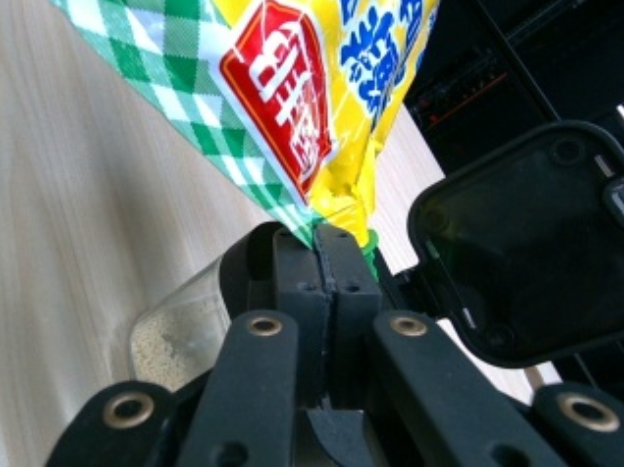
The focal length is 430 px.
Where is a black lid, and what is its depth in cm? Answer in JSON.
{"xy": [544, 240], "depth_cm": 14.8}
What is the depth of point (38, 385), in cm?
14.3
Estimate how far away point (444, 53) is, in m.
1.519
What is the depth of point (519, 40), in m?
1.786
